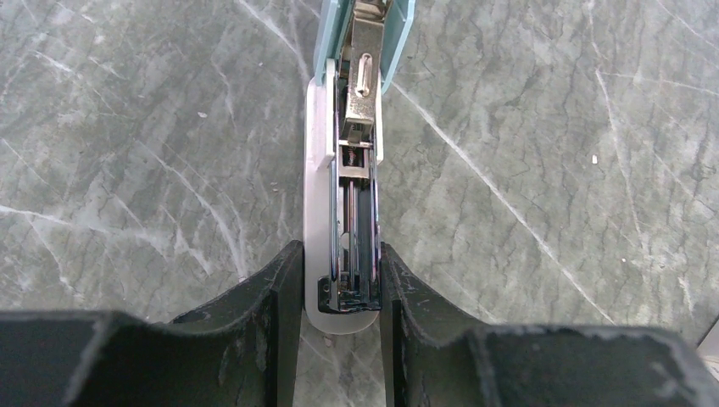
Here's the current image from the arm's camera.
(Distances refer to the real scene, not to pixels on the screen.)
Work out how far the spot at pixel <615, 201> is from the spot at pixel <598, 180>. 13 mm
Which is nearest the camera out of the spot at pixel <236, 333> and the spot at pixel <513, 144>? the spot at pixel <236, 333>
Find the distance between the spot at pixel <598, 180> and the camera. 171 mm
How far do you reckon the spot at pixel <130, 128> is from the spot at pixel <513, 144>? 171 mm
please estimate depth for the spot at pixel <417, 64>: 173 mm
